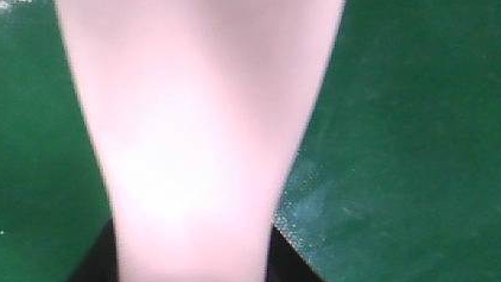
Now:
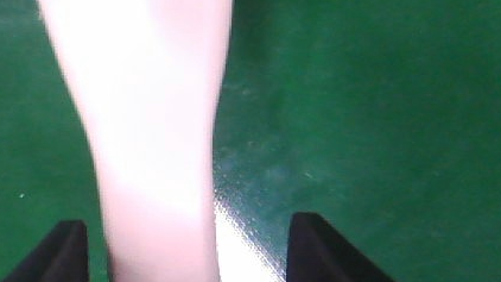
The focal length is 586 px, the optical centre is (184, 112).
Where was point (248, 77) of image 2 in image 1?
hidden
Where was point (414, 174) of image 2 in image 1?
[474, 209]
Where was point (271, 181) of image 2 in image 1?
[301, 216]
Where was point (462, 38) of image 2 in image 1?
out of view
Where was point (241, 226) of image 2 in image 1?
hidden
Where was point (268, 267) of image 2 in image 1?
out of view
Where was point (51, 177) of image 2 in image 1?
[38, 211]
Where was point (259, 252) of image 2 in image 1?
out of view
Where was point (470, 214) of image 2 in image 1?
out of view
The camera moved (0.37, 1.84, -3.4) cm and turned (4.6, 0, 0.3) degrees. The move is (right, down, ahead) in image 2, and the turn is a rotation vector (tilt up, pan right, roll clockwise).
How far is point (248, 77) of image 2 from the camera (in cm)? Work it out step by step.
In image 1: hidden, so can't triangulate
Depth by eye ≈ 17.9 cm
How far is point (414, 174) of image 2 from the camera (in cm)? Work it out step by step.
In image 1: (474, 209)
Lens distortion: small
Corrected for the turn = (474, 209) rotated by (-4.6, 0, -0.3) degrees = (479, 257)
Parallax in y = 257 − 174 = 83 px
Pixels from centre = 257 − 112 = 145 px
Depth = (focal length × move down − pixels from centre × move ahead) ÷ parallax = (586 × 1.84 − 145 × (-3.4)) ÷ 83 = (1078.24 − (-493)) ÷ 83 = 1571.24 ÷ 83 = 18.9 cm
